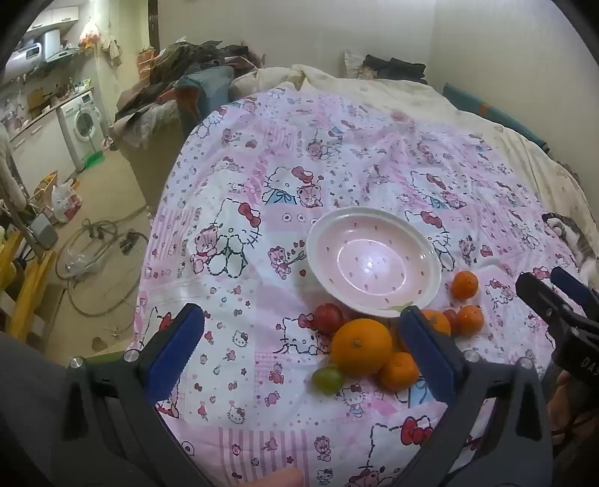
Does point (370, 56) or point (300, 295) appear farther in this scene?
point (370, 56)

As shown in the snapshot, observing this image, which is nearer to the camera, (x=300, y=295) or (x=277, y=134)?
(x=300, y=295)

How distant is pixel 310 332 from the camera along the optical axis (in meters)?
0.245

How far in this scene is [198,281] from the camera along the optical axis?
10.16 inches

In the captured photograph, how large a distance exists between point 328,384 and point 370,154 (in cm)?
50.2

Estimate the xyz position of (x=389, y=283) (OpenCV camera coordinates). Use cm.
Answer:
(12.3, 5.9, 30.0)

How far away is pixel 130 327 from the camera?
68.5cm

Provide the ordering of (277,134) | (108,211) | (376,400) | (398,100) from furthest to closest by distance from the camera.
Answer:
(108,211)
(398,100)
(277,134)
(376,400)

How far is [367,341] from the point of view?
0.196 meters

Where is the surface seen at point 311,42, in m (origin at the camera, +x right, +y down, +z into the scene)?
(0.072, -1.343, 1.141)

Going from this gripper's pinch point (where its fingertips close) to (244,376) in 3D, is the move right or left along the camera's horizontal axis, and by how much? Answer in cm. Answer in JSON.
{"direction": "left", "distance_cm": 5.5}

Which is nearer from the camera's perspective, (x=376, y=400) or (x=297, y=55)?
(x=376, y=400)

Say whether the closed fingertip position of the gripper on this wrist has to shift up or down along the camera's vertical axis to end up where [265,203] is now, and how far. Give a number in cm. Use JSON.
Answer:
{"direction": "up", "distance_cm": 9.6}

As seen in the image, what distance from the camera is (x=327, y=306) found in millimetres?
252

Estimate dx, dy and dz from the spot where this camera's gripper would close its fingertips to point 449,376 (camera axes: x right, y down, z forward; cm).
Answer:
(5.0, 1.1, -7.5)

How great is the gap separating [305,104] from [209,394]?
0.780 m

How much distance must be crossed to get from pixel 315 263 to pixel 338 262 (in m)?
0.050

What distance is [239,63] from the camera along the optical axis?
0.728 meters

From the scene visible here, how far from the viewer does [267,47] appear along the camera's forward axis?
1.107 m

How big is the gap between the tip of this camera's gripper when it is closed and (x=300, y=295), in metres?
0.151

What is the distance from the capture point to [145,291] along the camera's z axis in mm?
287

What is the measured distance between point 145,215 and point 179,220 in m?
0.950

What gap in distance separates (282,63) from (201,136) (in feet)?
4.106

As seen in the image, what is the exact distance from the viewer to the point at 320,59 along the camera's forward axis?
1246 millimetres

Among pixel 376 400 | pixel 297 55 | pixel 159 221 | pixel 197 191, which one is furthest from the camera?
pixel 297 55

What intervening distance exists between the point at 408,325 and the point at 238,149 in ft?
1.613

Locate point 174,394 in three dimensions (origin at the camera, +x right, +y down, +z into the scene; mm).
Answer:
(-127, 155, 167)
